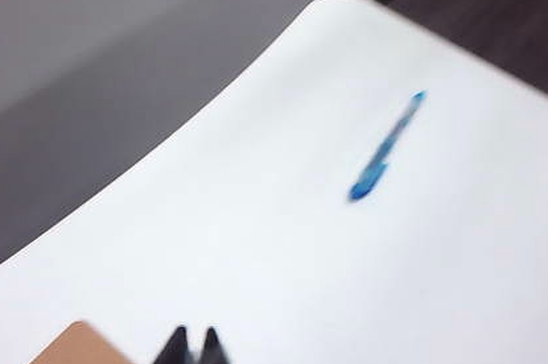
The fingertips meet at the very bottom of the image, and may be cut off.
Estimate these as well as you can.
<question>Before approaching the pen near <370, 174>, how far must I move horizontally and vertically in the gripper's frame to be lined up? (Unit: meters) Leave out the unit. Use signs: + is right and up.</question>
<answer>0.105, -0.210</answer>
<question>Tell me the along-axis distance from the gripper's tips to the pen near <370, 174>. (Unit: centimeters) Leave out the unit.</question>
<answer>34.9</answer>
